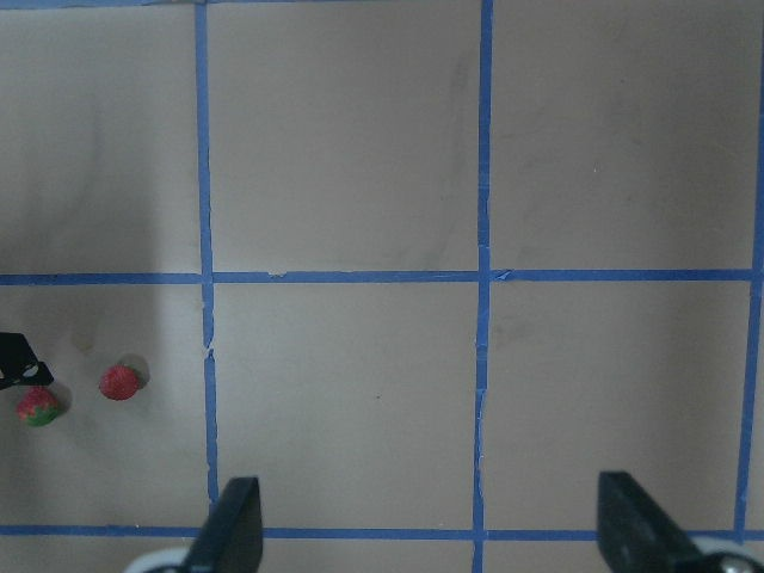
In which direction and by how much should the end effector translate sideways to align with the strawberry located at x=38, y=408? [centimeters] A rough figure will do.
Just about 31 centimeters to the left.

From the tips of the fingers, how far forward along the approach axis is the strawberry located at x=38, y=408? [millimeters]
Close to 307 millimeters.

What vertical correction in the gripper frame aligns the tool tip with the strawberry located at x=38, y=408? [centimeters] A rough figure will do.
Go 8 centimeters down.

